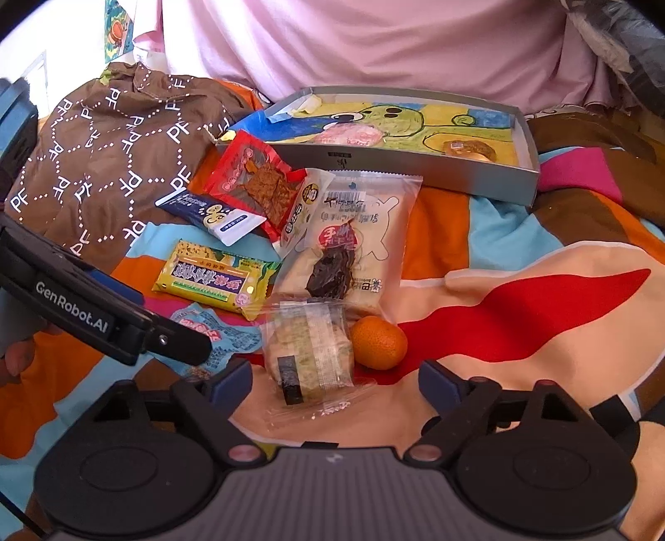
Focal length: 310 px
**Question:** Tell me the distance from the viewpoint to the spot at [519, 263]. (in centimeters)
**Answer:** 20.4

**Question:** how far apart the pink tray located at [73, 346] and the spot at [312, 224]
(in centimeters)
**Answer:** No pink tray visible

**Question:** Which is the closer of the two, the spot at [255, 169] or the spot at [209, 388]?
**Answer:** spot at [209, 388]

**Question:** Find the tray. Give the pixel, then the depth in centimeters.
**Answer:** [416, 165], 24.3 centimeters

